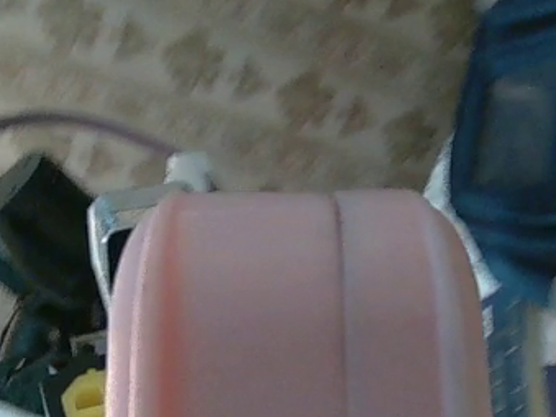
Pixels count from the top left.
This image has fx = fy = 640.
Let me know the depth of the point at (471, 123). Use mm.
489 mm
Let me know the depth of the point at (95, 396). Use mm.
258 mm
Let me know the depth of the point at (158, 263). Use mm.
69 mm
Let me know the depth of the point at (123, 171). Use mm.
758 mm
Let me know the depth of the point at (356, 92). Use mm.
765 mm
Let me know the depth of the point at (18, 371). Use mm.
368 mm
